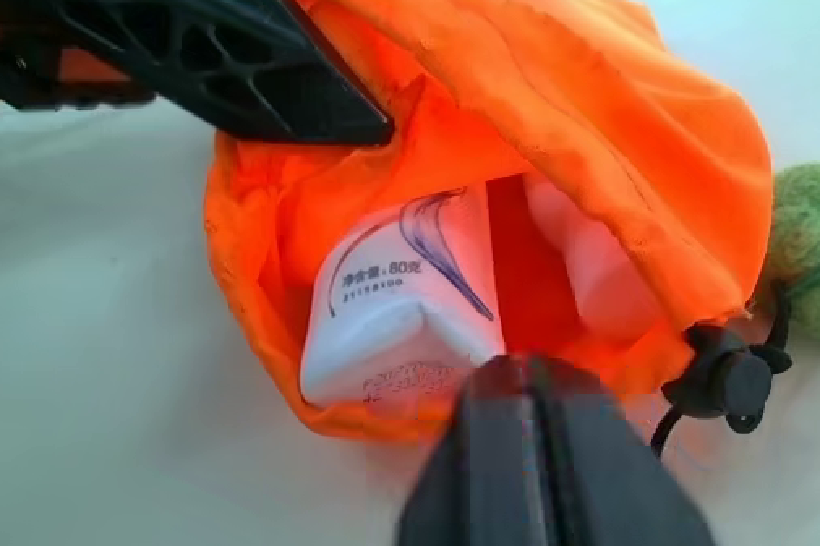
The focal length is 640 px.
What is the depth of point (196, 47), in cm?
12.3
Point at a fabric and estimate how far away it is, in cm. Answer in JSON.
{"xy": [558, 81], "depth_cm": 12.2}
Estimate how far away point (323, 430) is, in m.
0.130
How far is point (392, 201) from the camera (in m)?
0.136
